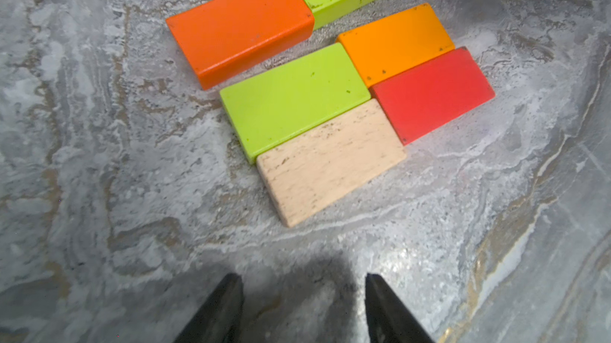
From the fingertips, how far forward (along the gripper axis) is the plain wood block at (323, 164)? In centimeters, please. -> 2.2 cm in the pointing direction.
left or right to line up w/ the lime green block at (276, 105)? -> It's left for the lime green block at (276, 105).
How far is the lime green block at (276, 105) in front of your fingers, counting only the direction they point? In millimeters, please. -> About 34 mm, forward only.
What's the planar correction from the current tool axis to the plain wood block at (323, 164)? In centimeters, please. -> The gripper should go 0.7 cm right and 3.9 cm up.
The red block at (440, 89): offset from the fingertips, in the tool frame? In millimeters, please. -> The hand-frame displacement from the fingertips to the red block at (440, 89) is 62 mm right, 59 mm up and 50 mm forward.
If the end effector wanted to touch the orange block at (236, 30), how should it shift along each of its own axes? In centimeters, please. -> The fingertips will meet the orange block at (236, 30) after a gripper-frame move of 2.9 cm left, 8.2 cm up and 5.2 cm forward.
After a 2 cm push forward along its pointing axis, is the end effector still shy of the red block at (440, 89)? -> Yes.
